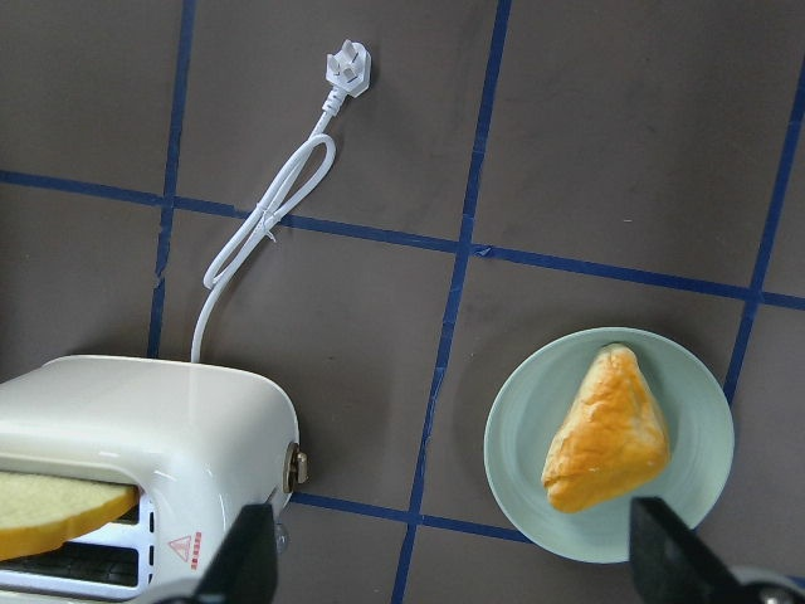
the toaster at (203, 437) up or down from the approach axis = down
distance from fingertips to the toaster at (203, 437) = 0.250 metres
